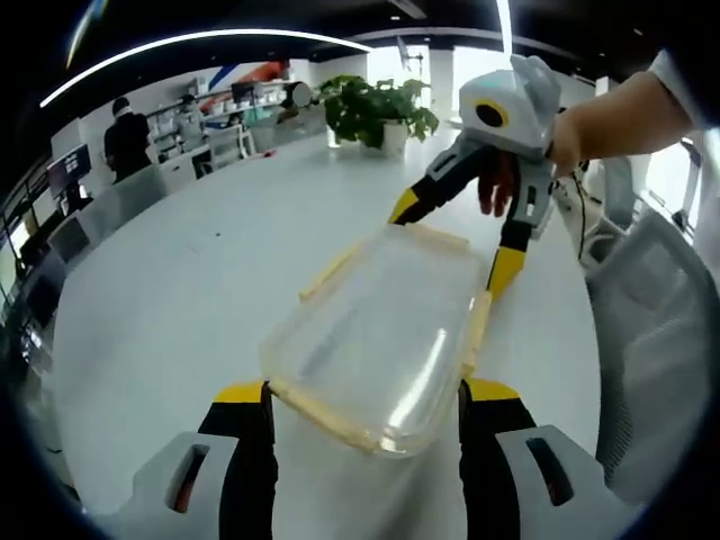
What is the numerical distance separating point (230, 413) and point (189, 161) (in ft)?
9.001

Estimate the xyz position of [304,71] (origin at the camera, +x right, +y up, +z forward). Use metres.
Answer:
(-1.597, 5.114, 4.387)

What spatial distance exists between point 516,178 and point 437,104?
18.438ft

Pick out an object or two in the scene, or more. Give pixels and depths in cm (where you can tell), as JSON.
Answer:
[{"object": "potted plant", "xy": [366, 107], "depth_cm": 56.0}, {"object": "white table", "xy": [169, 293], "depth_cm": 25.5}, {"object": "clear plastic container", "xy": [383, 326]}, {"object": "grey mesh chair", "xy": [658, 338]}]

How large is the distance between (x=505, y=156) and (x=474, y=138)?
0.033m

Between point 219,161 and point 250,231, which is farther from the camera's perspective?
point 219,161

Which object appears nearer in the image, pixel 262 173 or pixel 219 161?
pixel 262 173

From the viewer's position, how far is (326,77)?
182.65 inches

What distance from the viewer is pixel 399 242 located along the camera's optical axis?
0.686 ft

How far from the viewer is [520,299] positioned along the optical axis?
0.237 m

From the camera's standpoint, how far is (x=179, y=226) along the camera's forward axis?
0.414 meters

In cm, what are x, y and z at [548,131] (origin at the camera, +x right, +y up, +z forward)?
(14.3, 11.0, 12.3)

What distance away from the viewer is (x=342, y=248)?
1.044ft

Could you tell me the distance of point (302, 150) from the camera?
861 mm

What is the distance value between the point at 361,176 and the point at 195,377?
1.733 ft

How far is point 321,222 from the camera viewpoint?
376 mm

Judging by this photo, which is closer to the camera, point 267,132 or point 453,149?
point 453,149

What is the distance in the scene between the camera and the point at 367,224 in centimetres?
36.6
